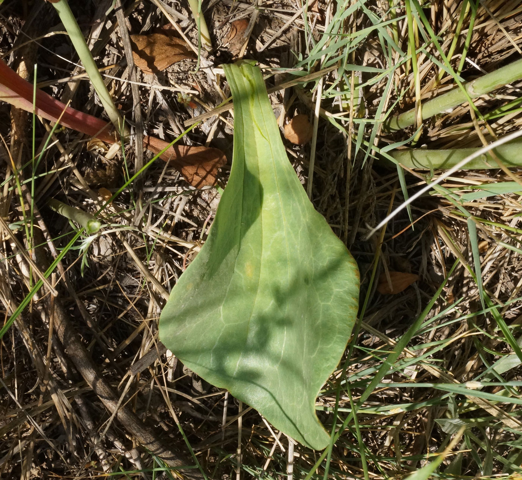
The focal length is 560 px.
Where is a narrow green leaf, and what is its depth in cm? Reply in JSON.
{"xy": [266, 281], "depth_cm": 20.0}
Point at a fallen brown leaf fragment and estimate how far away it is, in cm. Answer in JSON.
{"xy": [190, 160], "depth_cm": 23.7}
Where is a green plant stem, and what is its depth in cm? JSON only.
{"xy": [76, 215], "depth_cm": 21.3}
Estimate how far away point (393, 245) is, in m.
0.25
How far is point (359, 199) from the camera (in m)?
0.24
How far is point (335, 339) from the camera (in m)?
0.19
